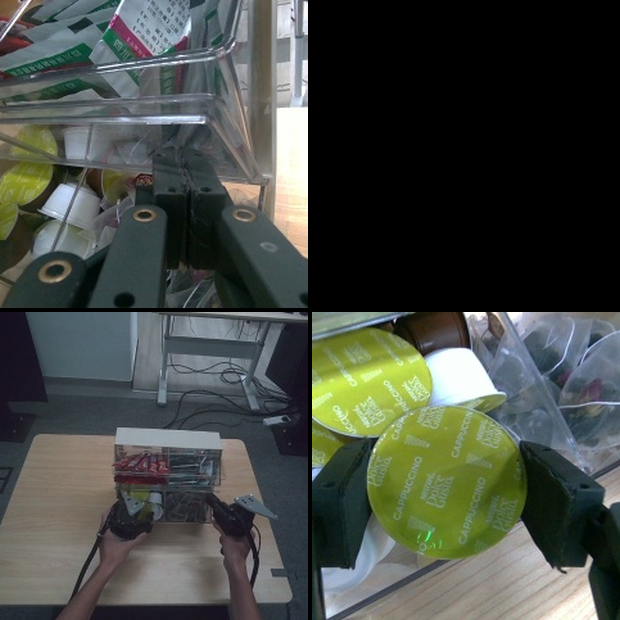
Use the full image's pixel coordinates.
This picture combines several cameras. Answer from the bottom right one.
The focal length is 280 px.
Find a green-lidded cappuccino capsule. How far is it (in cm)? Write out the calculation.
Location: (446, 481)
Endpoints: (367, 482), (525, 482)
Size in pixels = 525 - 367 = 158 px
Actual size ≈ 4.9 cm
Depth = focal length × actual size / size in pixels = 280 × 4.9 / 158 = 8.7 cm
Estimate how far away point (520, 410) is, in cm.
15.1
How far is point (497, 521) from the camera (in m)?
0.084
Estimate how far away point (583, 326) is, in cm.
17.8
